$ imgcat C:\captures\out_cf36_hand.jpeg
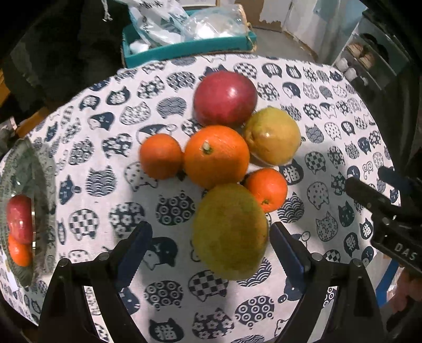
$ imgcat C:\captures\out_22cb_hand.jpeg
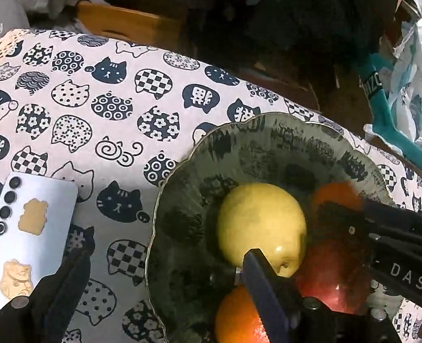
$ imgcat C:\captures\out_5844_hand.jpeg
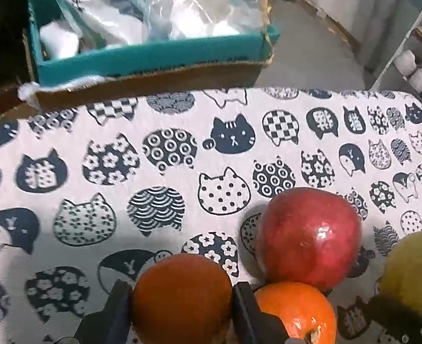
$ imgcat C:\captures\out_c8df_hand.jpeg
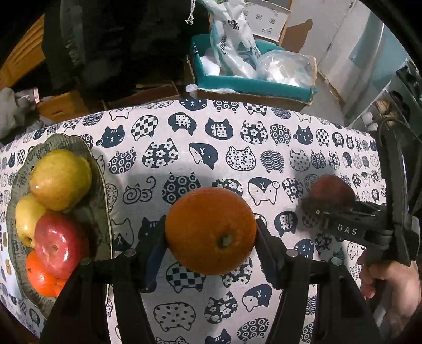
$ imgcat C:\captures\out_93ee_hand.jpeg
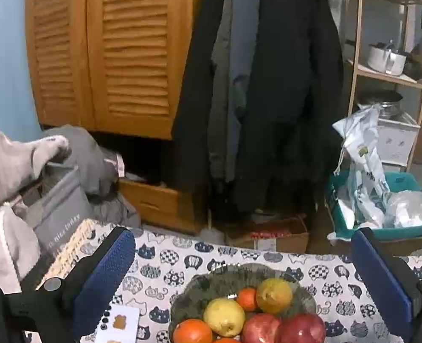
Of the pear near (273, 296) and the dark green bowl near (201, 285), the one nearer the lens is the pear.
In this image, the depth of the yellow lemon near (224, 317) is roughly 0.367 m.
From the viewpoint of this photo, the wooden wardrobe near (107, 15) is 0.679 m away.
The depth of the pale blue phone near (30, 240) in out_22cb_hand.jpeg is 0.160 m.
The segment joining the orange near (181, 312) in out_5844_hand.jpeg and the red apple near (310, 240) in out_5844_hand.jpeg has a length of 0.092 m.
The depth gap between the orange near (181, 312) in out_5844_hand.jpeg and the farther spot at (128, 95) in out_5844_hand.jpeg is 0.283 m.
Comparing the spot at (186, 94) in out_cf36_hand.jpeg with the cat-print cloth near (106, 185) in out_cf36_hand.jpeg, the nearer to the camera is the cat-print cloth near (106, 185) in out_cf36_hand.jpeg.
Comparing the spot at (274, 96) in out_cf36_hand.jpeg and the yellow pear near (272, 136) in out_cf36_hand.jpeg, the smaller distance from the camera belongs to the yellow pear near (272, 136) in out_cf36_hand.jpeg.
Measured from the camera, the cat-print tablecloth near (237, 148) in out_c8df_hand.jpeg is 0.211 m away.
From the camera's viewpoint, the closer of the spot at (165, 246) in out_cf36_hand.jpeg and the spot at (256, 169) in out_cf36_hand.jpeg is the spot at (165, 246) in out_cf36_hand.jpeg.
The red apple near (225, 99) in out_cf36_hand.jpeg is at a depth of 0.141 m.
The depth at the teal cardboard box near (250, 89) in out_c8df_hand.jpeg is 0.335 m.
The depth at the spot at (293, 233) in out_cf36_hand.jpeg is 0.163 m.
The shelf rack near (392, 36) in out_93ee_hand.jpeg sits 0.824 m from the camera.
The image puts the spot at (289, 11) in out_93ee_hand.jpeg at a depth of 0.535 m.
